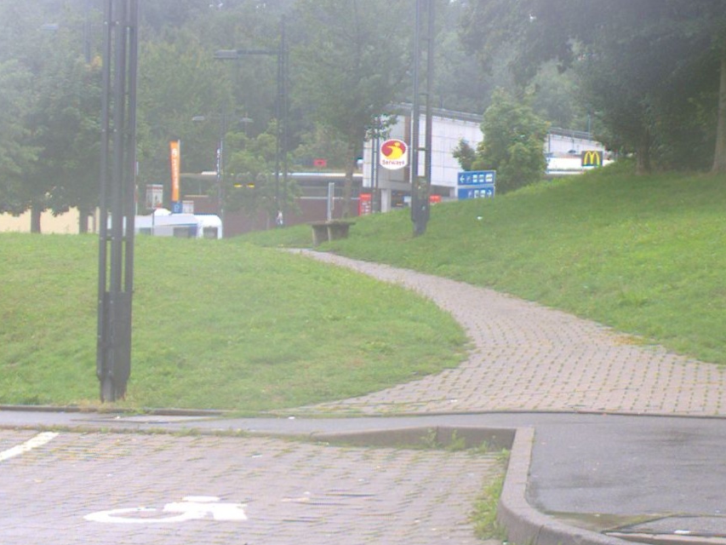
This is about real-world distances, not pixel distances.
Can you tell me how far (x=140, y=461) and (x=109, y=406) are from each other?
396 centimetres

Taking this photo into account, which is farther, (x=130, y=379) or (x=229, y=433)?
(x=130, y=379)

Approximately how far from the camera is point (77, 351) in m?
26.4

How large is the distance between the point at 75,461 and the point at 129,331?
170 inches

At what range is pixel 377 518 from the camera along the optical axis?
1558 centimetres

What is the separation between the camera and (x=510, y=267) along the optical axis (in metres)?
38.2

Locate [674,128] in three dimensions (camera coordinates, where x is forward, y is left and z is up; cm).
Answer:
(5368, -574, 264)

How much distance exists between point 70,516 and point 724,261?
16889 millimetres

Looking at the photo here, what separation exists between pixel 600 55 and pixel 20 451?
125ft

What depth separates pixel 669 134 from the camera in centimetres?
5370

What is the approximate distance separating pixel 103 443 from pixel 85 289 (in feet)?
26.8

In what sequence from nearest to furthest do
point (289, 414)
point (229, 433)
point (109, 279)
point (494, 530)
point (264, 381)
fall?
point (494, 530) < point (229, 433) < point (289, 414) < point (264, 381) < point (109, 279)

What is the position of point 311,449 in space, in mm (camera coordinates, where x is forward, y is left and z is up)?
(19231, 337, -1159)

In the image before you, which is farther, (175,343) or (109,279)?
(109,279)

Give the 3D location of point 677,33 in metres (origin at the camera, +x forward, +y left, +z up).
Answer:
(45.16, -4.87, 3.68)

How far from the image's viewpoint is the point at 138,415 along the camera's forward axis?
74.5 ft

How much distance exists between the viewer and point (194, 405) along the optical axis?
22777mm

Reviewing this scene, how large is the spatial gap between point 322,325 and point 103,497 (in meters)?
9.37

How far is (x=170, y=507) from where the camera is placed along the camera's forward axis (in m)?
16.3

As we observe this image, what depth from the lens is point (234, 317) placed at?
86.7 feet

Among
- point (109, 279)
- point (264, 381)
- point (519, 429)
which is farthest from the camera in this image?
point (109, 279)

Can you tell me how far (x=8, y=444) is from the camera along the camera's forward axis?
20.4m
